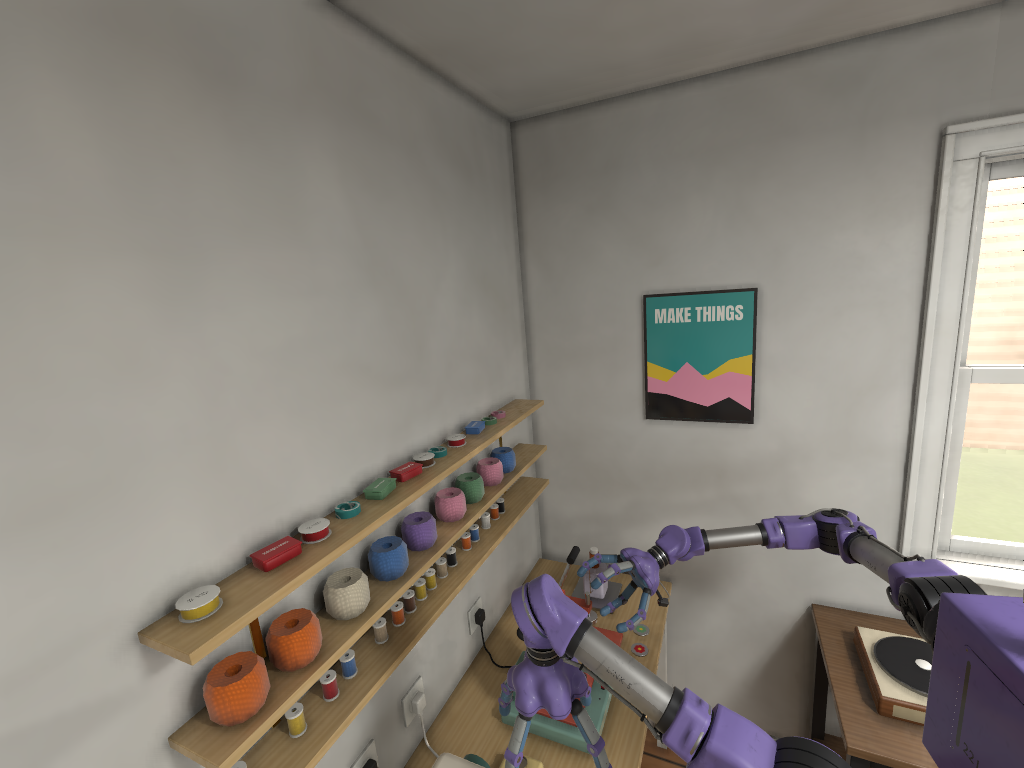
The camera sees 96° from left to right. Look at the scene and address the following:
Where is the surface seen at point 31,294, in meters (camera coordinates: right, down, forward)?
(-0.564, -0.105, 0.543)

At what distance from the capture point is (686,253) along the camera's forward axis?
1568mm

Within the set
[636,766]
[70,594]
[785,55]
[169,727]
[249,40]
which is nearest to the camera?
[70,594]

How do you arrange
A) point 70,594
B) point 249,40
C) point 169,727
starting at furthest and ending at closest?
point 249,40 > point 169,727 > point 70,594

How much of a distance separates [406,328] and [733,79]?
1.248 meters

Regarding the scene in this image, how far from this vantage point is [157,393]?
0.665m

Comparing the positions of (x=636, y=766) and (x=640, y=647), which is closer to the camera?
(x=636, y=766)

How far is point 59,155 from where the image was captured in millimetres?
564

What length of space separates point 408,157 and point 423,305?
1.220 feet

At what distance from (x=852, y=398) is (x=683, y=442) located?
21.09 inches

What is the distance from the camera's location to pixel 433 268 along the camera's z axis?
1.284 m

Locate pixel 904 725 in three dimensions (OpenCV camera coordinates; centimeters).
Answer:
(101.5, 88.3, 119.6)

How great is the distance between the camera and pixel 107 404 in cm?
61.1

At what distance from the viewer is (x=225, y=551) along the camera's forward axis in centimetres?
75.9

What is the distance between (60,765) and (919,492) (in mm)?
2019

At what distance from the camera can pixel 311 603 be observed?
920 millimetres

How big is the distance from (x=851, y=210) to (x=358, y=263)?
4.598ft

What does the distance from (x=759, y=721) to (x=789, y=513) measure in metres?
0.911

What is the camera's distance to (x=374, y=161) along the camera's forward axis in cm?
106.4

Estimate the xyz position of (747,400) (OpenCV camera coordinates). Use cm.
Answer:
(80.3, 5.6, 157.8)

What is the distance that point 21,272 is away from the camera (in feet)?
1.755

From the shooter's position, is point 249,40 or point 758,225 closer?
point 249,40

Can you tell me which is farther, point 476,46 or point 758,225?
point 758,225
